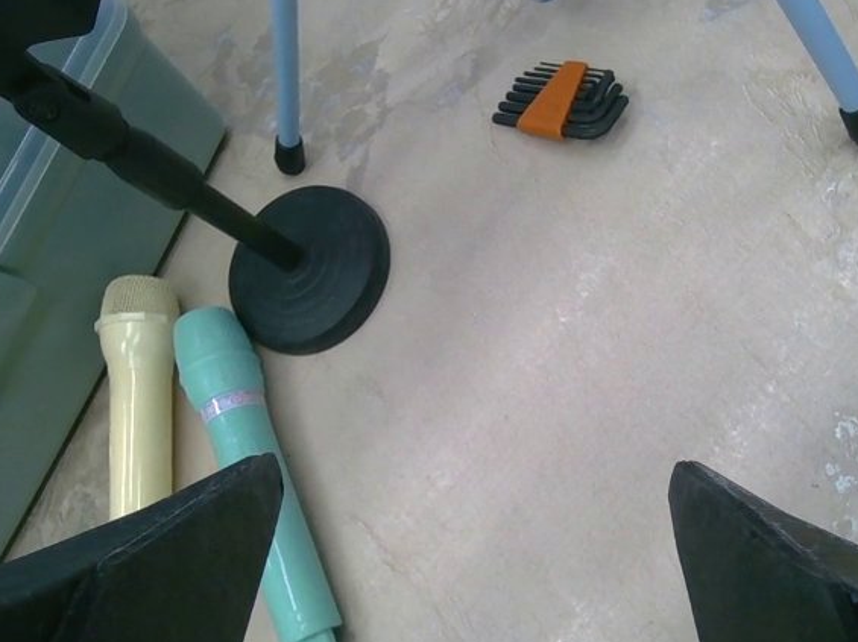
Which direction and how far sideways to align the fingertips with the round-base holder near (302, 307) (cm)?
11.5 centimetres left
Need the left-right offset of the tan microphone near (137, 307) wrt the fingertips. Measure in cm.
22.0 centimetres left
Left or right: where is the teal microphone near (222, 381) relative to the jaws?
Left
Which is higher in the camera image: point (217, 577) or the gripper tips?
The gripper tips
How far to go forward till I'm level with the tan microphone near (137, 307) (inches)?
Roughly 8.3 inches
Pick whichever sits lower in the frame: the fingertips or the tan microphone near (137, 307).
The fingertips
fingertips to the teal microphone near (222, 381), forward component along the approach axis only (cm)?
Roughly 16.0 centimetres
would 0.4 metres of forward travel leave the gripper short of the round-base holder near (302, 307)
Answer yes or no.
No
